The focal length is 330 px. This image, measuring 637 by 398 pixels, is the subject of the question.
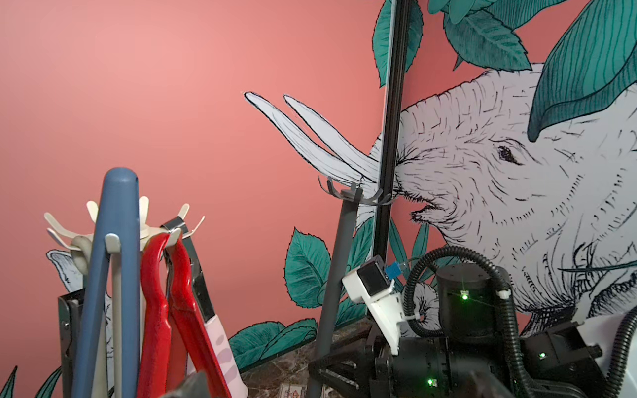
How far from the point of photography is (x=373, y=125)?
3.012 ft

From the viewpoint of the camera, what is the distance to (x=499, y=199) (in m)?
0.73

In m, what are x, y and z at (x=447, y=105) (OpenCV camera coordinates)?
(0.321, -0.218, 0.806)

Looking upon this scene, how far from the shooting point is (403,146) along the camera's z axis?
92.5 cm

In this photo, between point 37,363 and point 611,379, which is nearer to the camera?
point 611,379

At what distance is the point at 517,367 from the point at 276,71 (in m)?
0.64

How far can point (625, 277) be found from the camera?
1.858 feet

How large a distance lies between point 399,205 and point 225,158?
20.18 inches

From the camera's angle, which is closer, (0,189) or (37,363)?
(0,189)

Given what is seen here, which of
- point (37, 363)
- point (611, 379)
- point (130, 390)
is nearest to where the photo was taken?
point (130, 390)

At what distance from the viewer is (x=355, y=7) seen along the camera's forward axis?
0.81 metres

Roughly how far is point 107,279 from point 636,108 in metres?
0.77

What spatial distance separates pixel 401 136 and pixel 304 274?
17.57 inches

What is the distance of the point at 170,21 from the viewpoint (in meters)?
0.57

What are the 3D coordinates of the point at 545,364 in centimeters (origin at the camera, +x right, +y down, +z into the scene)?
(20.4, 13.9, 29.0)

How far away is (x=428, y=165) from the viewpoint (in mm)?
864

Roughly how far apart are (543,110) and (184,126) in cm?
69.5

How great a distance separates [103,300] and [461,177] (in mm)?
770

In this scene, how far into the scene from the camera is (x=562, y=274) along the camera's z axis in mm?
642

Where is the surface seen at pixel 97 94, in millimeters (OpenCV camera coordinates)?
(-338, -150, 525)

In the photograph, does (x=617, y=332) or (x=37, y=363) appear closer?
(x=617, y=332)

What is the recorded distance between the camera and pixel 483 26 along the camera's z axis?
723 mm

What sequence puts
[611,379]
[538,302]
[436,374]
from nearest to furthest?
[611,379] → [436,374] → [538,302]
